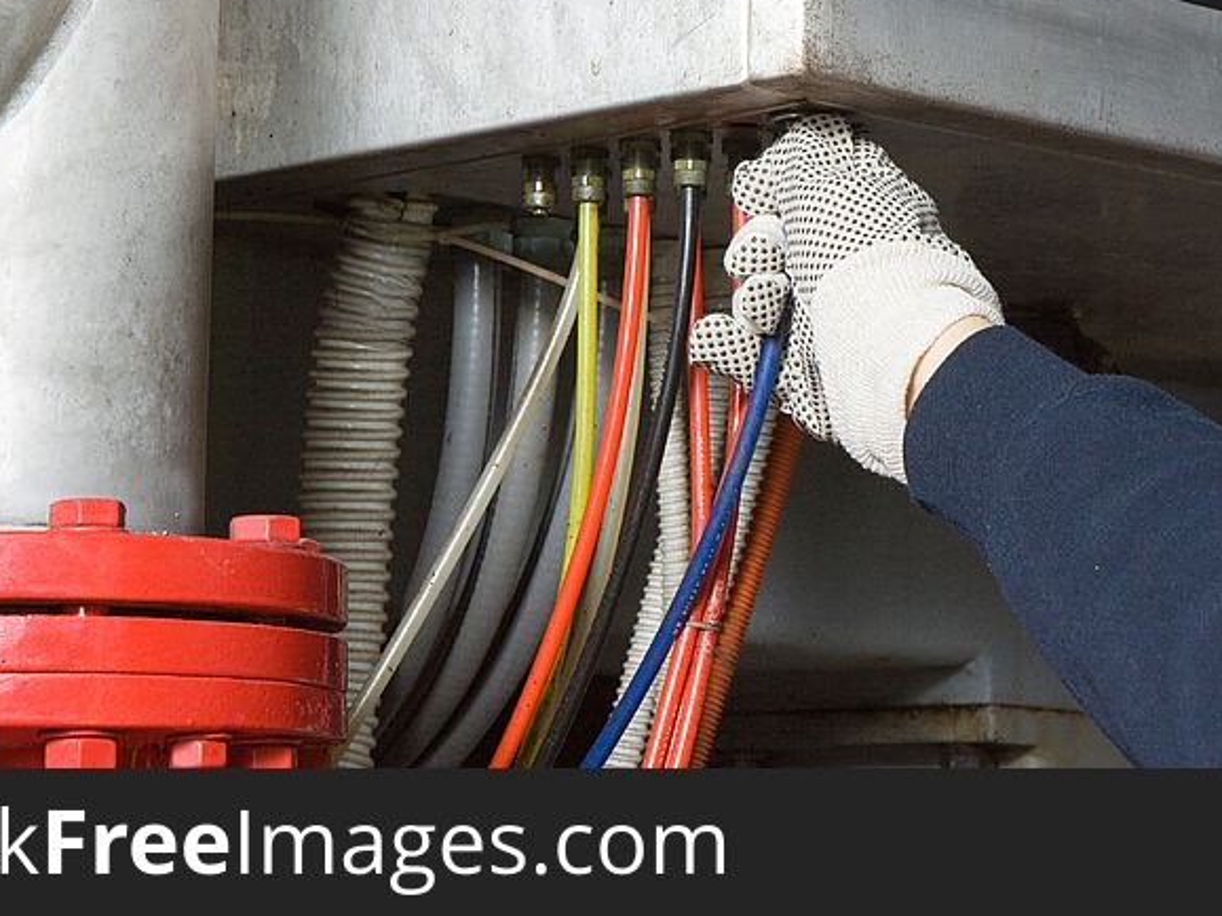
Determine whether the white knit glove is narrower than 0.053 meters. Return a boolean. false
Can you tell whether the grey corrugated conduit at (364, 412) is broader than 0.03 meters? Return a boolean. true
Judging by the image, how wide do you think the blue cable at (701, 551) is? 0.01 meters
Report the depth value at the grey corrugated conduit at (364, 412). 1.85 meters
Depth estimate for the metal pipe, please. 1.53 meters
